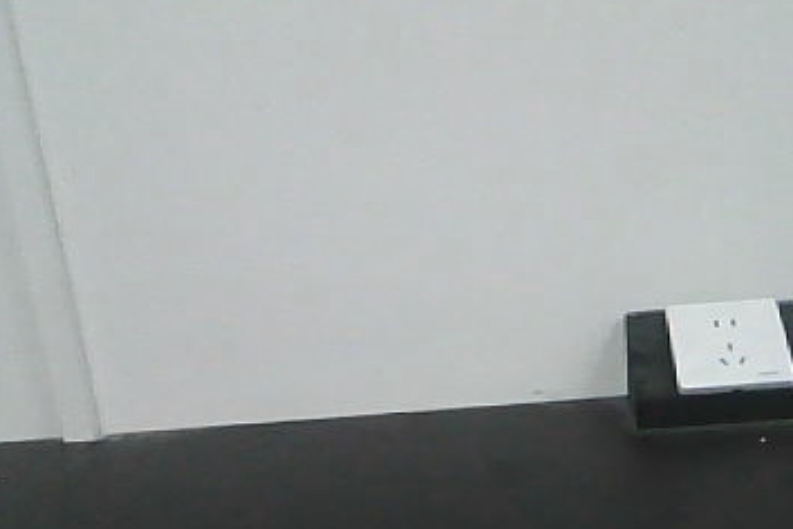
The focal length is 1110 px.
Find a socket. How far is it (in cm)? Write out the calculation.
Pixel: (726, 346)
Endpoints: (673, 351), (787, 341)
Span in pixels = sqrt((787 - 673)^2 + (351 - 341)^2) = 114 px
Real span: about 8.6 cm
Distance = focal length * real span / span in pixels = 1110 * 8.6 / 114 = 83.7 cm
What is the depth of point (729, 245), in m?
0.866
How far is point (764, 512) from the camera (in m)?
0.660
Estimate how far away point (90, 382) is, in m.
0.898
